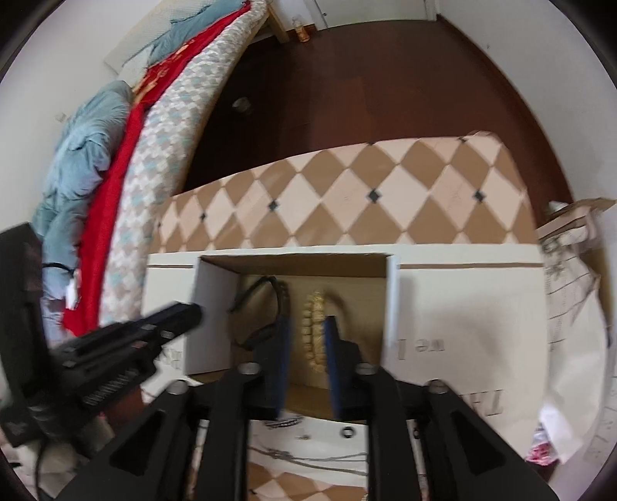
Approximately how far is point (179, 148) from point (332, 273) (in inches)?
20.43

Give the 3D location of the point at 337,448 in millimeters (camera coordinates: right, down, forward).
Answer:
(32, 194, 190)

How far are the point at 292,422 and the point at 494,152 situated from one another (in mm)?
395

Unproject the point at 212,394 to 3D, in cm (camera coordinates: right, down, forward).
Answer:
(-3.2, 4.5, 6.8)

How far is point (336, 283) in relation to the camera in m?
0.23

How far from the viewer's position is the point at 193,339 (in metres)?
0.20

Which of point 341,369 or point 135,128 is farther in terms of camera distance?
point 135,128

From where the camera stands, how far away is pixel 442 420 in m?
0.05

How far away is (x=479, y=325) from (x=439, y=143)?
21.0cm

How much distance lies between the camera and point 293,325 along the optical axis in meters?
0.24

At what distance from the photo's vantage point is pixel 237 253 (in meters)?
0.20

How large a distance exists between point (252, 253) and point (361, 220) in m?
0.12

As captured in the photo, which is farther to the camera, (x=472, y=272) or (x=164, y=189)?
(x=164, y=189)

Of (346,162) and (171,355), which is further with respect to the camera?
(171,355)

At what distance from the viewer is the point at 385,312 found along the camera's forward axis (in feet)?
0.68

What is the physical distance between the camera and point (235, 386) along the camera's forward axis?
6.7 cm

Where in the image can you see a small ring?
(349, 432)

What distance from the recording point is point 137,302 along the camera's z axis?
1.289 ft
